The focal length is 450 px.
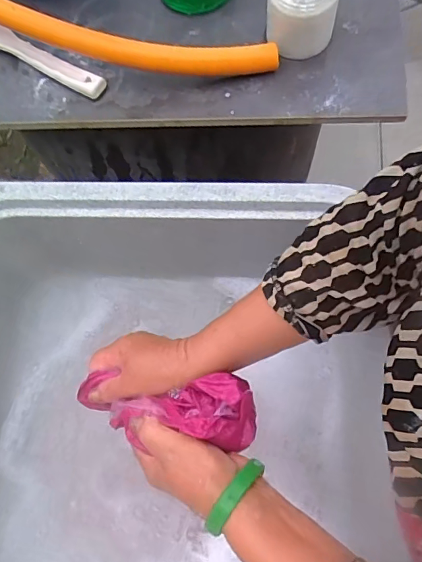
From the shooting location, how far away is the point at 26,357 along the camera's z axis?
59.1cm

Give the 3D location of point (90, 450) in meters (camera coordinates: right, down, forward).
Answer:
(-0.156, 0.219, 0.557)

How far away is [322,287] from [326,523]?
12.76 inches

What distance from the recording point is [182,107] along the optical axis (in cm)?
45.3

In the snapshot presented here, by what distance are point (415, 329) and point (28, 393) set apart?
0.498m

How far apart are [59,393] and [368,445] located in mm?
395

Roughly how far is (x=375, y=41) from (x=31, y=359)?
0.546 meters

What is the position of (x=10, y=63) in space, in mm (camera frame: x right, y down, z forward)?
(-214, -230, 497)

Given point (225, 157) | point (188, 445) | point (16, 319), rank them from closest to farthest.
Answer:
1. point (188, 445)
2. point (16, 319)
3. point (225, 157)

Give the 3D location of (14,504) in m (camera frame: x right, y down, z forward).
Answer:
(-0.241, 0.275, 0.526)

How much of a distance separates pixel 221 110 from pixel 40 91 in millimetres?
190

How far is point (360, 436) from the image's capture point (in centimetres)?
51.5

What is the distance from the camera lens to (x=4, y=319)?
587 mm

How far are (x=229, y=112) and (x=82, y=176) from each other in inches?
11.50

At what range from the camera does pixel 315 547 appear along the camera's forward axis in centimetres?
29.2

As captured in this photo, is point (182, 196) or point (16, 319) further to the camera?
point (16, 319)

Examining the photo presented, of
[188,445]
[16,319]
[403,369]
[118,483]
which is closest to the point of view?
[403,369]

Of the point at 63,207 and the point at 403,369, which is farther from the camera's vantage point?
the point at 63,207

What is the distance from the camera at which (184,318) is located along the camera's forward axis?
605mm

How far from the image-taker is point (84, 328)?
2.013ft

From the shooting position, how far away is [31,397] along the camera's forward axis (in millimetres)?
574

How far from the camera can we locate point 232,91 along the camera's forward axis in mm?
451

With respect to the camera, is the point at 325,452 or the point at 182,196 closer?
the point at 182,196
